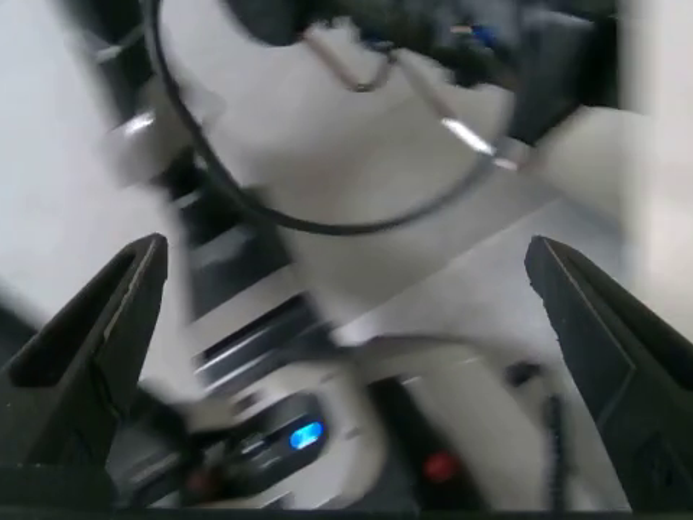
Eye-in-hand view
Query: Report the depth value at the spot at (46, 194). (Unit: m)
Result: 0.722
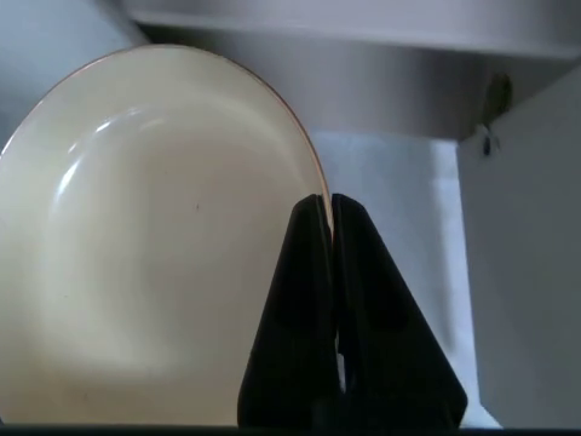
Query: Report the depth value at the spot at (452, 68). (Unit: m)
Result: 0.568
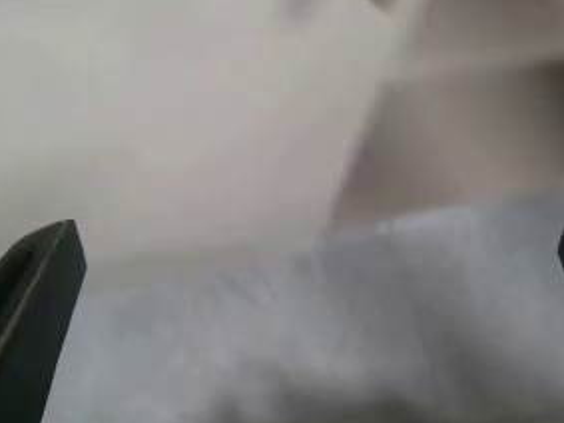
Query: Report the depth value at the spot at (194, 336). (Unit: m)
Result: 0.726
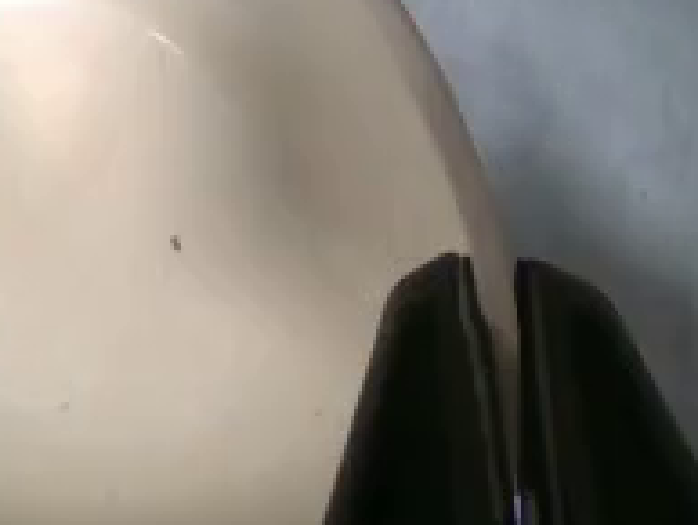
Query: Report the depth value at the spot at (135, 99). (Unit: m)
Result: 0.166
